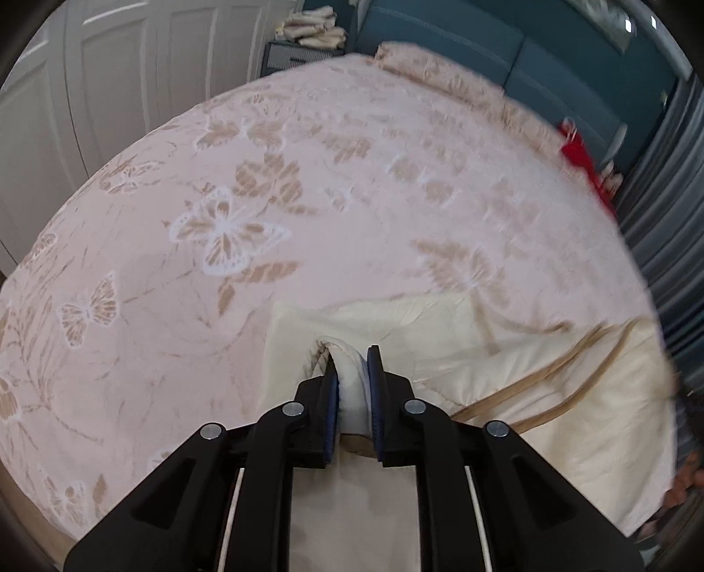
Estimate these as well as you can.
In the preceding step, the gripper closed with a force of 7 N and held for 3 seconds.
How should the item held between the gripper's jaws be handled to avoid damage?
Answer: Grip gently and lift slowly, without tugging.
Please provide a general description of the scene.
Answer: A black two-jaw gripper is pinching a cream fabric item with brown trim in a bedroom. Pale pink bedding with butterfly and leaf motifs extends towards a blue headboard. White panelled doors stand to the left, and grey curtains hang to the right.
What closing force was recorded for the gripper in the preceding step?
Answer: 7 N
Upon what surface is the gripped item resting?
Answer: It is resting on a bed covered with patterned bedding.
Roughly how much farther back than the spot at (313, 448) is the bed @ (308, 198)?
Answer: 23.3 cm.
